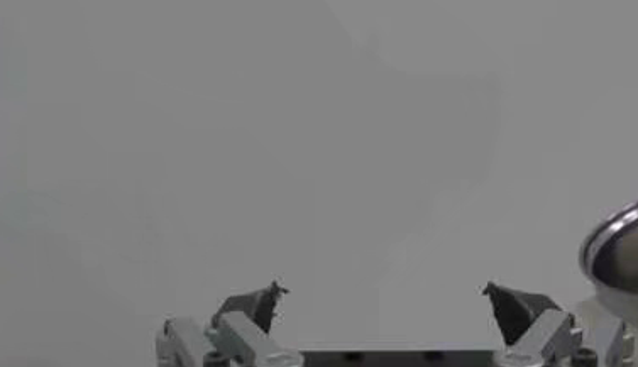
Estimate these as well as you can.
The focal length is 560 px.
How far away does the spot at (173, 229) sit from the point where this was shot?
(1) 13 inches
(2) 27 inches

2

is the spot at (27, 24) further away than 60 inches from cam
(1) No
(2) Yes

1

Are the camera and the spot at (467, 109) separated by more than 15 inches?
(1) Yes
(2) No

1

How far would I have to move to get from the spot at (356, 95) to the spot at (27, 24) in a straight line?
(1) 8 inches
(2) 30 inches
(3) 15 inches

3

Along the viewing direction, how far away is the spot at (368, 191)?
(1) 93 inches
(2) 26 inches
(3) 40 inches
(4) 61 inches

2

